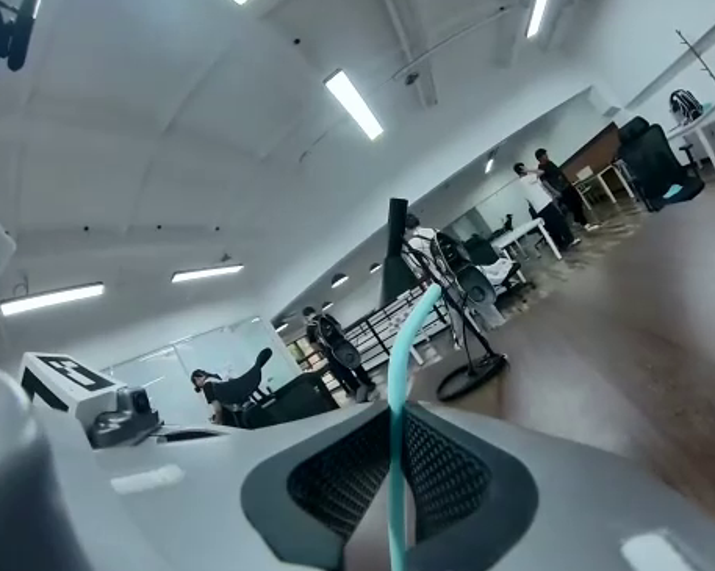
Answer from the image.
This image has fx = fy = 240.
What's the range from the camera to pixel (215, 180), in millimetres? About 3046 millimetres.
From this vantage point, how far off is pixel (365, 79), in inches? About 100.8 inches.
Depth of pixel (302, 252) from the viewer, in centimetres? About 474.8 centimetres.
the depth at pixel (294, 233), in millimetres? About 4729 millimetres.
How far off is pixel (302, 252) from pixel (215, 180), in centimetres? About 209.9 centimetres.
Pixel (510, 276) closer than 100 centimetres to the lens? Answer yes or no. No.
